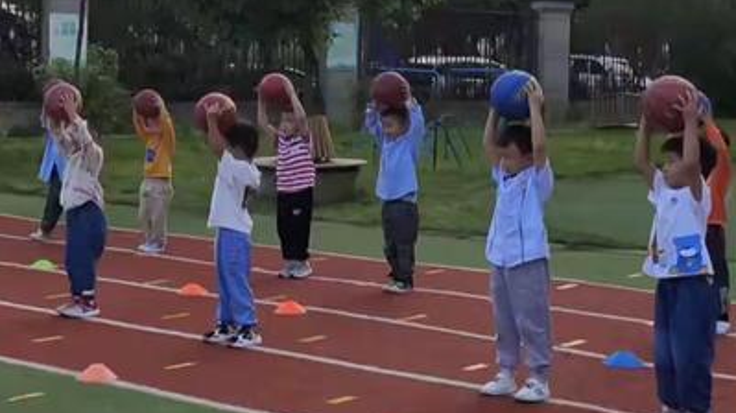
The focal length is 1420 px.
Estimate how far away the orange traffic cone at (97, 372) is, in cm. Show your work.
Opposite edges: (77, 376), (117, 377)
Real span ≈ 22.0 cm
Apparent span = √((117 − 77)² + (377 − 376)²) = 40 px
Distance from the camera = focal length × real span / apparent span = 1420 × 22.0 / 40 = 781.0 cm
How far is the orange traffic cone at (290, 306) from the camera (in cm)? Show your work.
Opposite edges: (274, 309), (306, 310)
Real span ≈ 22.7 cm
Apparent span = √((306 − 274)² + (310 − 309)²) = 32 px
Distance from the camera = focal length × real span / apparent span = 1420 × 22.7 / 32 = 1007.3 cm
